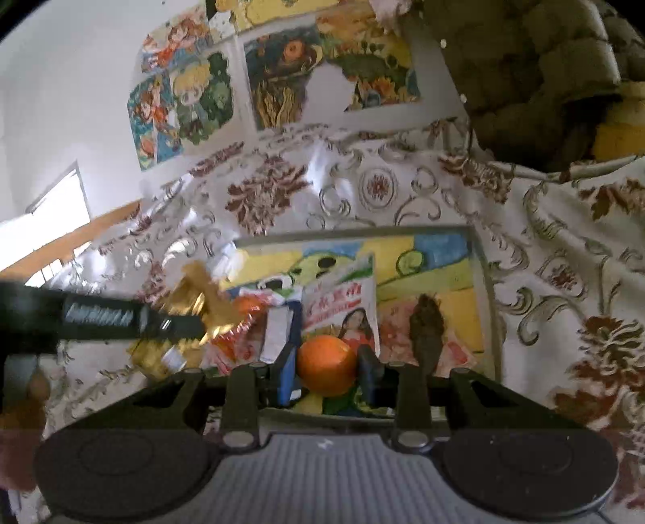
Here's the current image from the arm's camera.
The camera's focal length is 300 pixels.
Prompt: Depth estimate for point (399, 176), please. Answer in cm. Reply in plain English.
Response: 42.4 cm or so.

Prompt: When you look at this picture and think about how far things are from the camera, which would you say is nearer, point (413, 410) or point (472, 181)? Reply in plain English.
Response: point (413, 410)

Prompt: From the camera's point of view, which is nearer: point (94, 334) or point (428, 160)? Reply in plain English.
Response: Going with point (94, 334).

Prompt: please estimate depth for point (350, 51)
Answer in cm. Reply in plain English.
Response: 71.5 cm or so.

Prompt: What depth would a depth sensor at the camera report for point (451, 109) (cm)? Reply in plain English.
Response: The depth is 74.7 cm.

